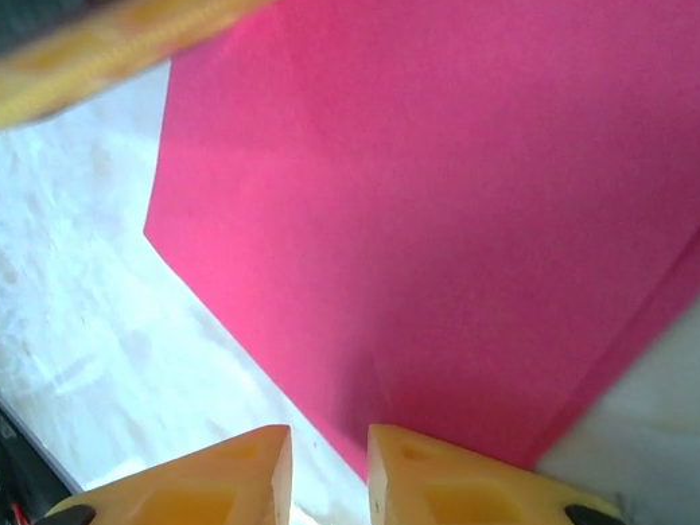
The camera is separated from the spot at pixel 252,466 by 7.4 centimeters.
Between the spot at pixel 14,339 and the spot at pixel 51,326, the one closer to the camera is the spot at pixel 51,326.
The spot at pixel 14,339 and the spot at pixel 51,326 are 6.4 centimeters apart.
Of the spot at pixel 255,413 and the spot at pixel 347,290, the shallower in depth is the spot at pixel 347,290.
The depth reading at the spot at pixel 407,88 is 7.0 centimeters.
